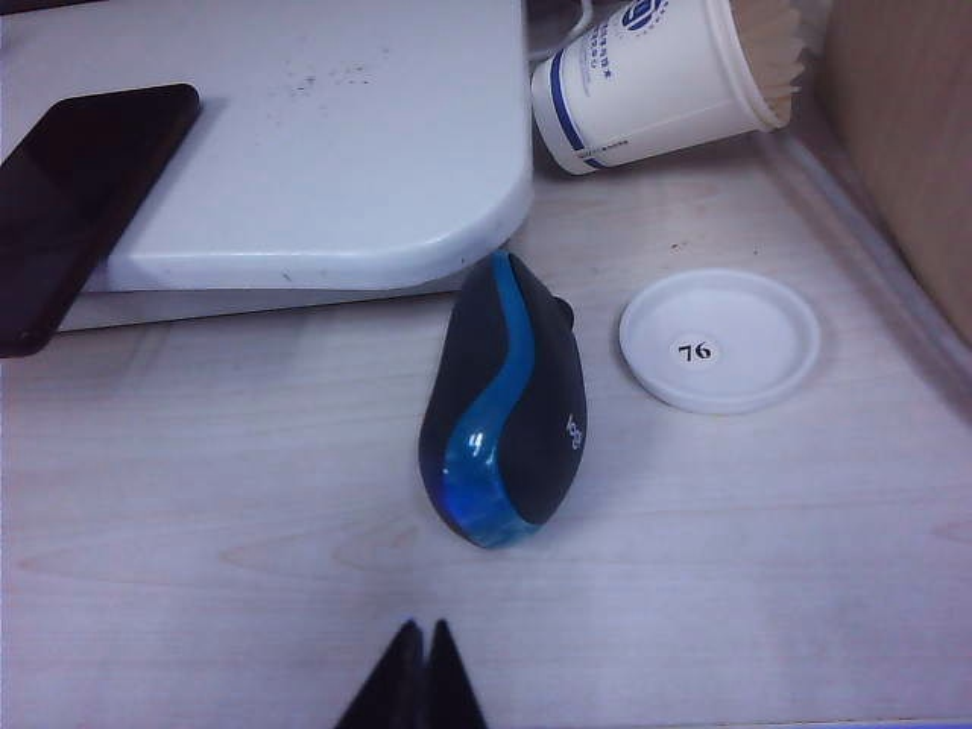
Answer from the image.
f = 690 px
> Which of the two, the small white round lid seen at (717, 340) or the white paper cup seen at (656, 82), is closer to the fingers of the gripper? Reply in plain English.
the small white round lid
